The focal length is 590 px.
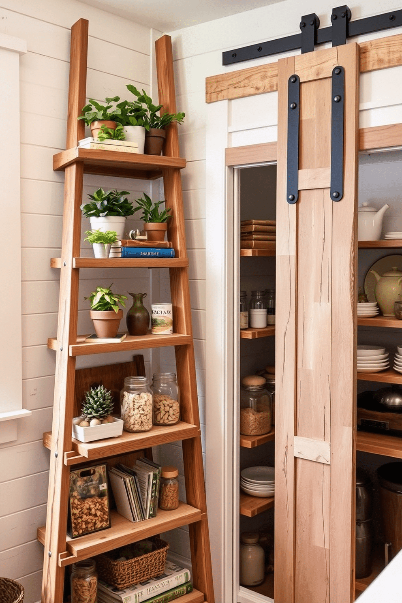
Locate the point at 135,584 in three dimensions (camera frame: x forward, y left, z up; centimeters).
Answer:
(229, 25, -110)

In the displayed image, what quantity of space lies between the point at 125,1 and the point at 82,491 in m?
1.90

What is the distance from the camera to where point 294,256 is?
7.32 feet

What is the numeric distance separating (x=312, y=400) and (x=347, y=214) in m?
0.69

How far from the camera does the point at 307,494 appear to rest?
7.32 feet

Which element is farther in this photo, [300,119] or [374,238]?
[374,238]

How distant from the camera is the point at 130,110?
2.31 m

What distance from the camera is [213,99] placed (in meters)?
2.45

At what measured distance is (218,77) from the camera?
2.43 m

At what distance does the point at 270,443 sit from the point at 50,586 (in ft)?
4.50

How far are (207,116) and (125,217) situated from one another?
0.59 metres

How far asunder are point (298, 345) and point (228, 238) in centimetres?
54

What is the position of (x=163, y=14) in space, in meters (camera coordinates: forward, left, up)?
(2.46, 0.16, 1.19)

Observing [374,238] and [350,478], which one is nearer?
[350,478]

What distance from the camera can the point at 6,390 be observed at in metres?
2.17

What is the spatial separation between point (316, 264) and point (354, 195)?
282mm

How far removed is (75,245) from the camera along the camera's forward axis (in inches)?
83.3

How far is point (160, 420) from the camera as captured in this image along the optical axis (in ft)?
7.79

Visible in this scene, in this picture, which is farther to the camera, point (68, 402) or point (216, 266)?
point (216, 266)

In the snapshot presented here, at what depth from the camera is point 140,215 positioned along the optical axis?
8.72 feet

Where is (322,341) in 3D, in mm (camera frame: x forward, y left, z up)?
(2174, -447, -147)
